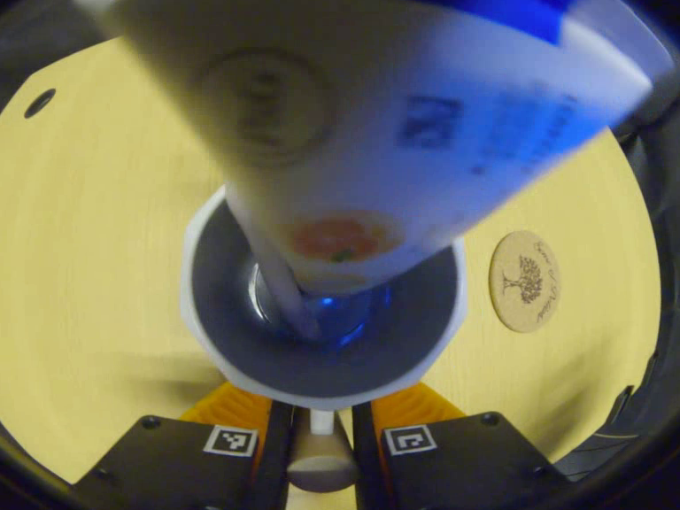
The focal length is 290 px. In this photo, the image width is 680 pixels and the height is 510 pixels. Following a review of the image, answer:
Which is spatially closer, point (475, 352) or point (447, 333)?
point (447, 333)

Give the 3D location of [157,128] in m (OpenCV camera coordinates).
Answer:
(-0.158, -0.123, 0.185)

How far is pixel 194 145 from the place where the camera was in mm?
188

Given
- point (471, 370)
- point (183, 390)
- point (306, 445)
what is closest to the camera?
point (306, 445)

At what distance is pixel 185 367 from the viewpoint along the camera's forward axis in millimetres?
155

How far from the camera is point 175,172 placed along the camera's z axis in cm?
18.1

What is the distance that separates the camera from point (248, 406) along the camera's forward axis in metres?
0.08

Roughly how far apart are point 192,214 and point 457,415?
199mm

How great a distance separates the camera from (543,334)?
8.34 inches

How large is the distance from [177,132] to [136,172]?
0.05 metres

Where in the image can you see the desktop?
[65,266]

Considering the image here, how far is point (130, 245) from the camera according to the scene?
164 mm

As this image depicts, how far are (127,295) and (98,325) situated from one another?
40 millimetres

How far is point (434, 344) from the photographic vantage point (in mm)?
77

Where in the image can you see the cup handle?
[320, 468]

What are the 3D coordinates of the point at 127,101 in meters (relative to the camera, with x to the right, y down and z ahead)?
(-0.215, -0.174, 0.184)

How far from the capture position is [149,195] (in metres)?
0.17

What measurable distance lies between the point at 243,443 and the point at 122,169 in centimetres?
23.6

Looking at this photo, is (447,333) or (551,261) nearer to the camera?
(447,333)
